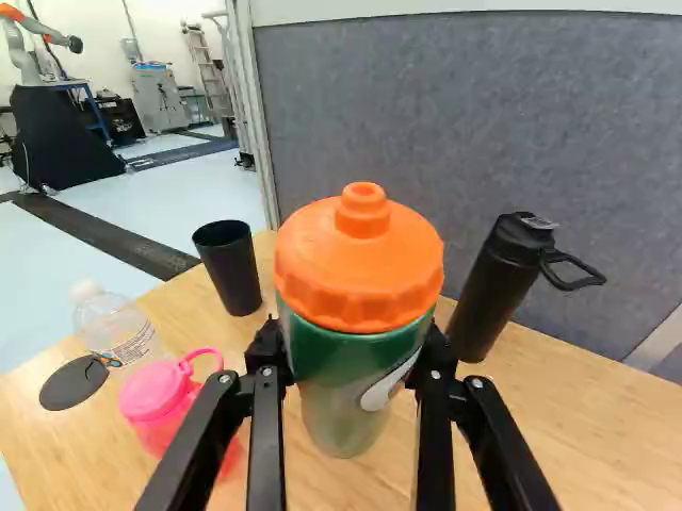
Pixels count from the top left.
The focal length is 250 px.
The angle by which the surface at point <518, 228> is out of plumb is 46 deg.
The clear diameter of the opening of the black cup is 83 mm.
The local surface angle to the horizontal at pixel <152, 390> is 1 deg.
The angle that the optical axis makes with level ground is 36 deg.
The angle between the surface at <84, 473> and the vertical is 90 deg.
